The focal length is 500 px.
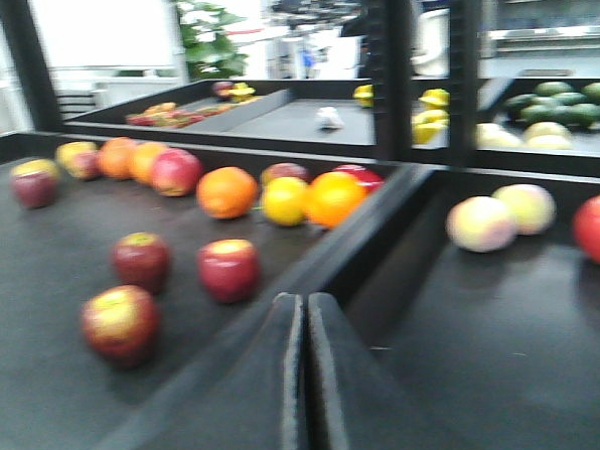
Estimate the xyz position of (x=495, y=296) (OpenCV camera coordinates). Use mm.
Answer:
(238, 87, 613)

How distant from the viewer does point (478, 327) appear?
562 millimetres

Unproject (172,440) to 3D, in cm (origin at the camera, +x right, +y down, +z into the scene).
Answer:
(-1.6, 2.7, 6.3)

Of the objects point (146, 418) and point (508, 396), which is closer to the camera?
point (146, 418)

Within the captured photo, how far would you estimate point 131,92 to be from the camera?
222.0 cm

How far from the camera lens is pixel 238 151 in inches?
41.59

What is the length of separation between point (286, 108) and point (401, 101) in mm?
915

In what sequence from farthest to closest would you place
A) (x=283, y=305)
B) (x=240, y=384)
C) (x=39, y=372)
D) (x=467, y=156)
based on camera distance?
(x=467, y=156)
(x=39, y=372)
(x=283, y=305)
(x=240, y=384)

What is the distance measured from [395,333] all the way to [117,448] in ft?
1.020

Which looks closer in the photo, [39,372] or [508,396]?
[508,396]

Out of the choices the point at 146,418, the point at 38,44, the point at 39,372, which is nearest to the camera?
the point at 146,418

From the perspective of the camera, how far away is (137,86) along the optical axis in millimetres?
2182

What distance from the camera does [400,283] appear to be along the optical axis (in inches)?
25.53

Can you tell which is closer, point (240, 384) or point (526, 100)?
point (240, 384)

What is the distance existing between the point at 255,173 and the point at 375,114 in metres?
0.295

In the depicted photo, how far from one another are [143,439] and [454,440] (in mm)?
356

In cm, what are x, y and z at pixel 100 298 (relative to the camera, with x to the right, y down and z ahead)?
(-21.2, 7.8, 53.7)

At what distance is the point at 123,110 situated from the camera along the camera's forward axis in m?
1.728

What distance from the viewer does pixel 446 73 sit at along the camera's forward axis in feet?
2.621

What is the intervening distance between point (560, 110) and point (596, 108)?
95mm

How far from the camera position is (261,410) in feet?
0.234

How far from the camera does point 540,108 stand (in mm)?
1210

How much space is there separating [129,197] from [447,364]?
77.3cm
